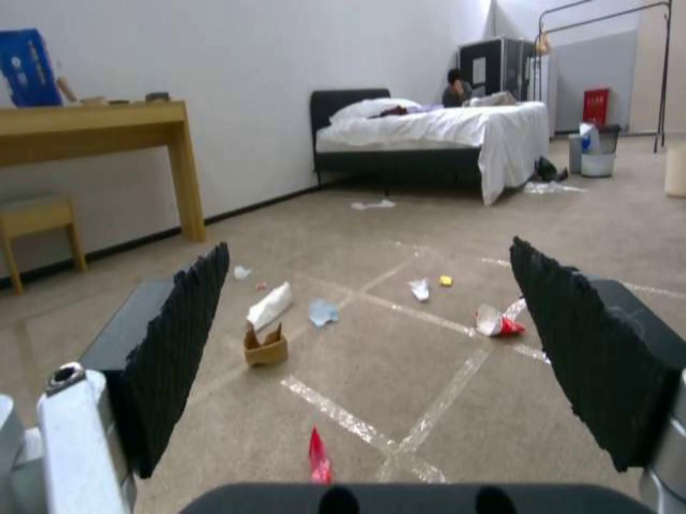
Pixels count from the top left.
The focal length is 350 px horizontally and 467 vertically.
Identify the one closer to the camera: the torn cardboard box at x=266, y=347 or the red wrapper at x=319, y=457.
Answer: the red wrapper
how about the spot at pixel x=221, y=182, is it farther than 1 m from the camera
Answer: yep
i need the depth for the spot at pixel x=174, y=176
Answer: 2.67 m
From this vantage point, how far off is the spot at pixel x=301, y=370?
Answer: 1.10 m
